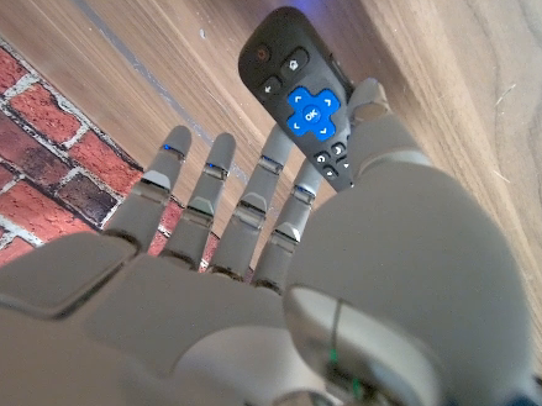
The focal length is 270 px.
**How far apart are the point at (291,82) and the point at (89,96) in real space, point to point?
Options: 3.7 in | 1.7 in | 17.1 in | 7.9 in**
17.1 in

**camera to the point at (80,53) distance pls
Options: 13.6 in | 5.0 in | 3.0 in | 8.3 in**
13.6 in

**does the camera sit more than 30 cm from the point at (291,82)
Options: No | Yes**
No

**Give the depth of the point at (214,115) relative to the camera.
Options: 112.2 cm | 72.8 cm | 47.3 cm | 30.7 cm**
30.7 cm

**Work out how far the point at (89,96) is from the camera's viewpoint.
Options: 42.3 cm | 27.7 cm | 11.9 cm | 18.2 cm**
42.3 cm

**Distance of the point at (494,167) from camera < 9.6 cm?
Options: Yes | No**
No

